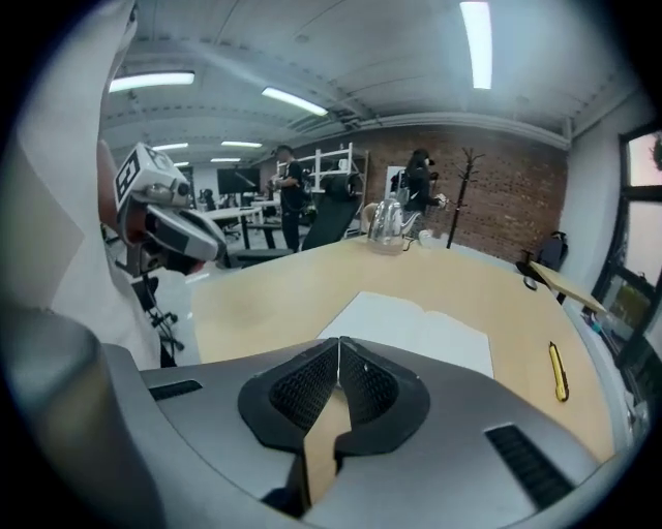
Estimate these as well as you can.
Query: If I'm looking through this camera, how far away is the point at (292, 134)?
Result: It's 3.61m away.
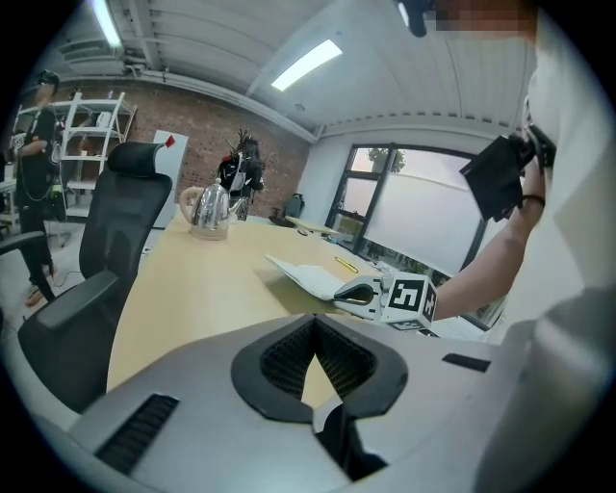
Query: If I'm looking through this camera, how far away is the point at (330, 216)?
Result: It's 3.10m away.
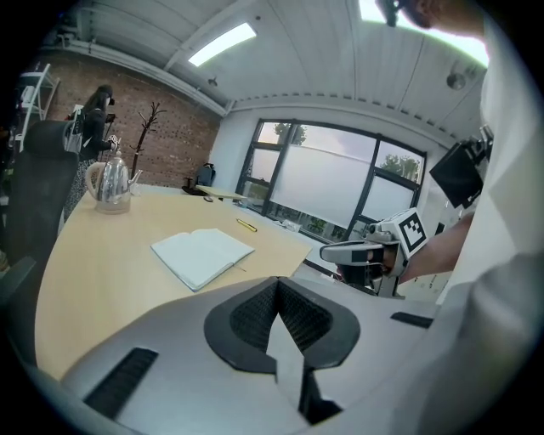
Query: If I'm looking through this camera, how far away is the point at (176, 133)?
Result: It's 2.24m away.
